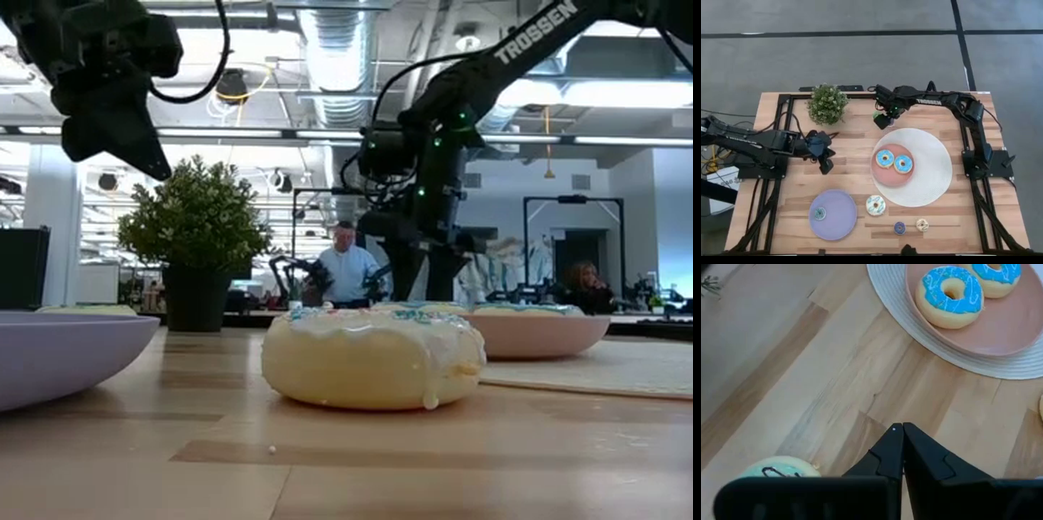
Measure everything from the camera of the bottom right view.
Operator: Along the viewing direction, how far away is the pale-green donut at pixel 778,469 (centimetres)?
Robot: 19.4 cm
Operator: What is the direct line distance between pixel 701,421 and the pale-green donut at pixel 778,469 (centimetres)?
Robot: 9.8 cm
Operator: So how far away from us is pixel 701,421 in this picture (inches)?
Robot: 8.9 in
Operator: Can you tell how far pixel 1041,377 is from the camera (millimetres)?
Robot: 288 mm
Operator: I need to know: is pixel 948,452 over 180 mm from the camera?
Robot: Nope
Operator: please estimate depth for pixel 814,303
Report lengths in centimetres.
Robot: 28.3 cm
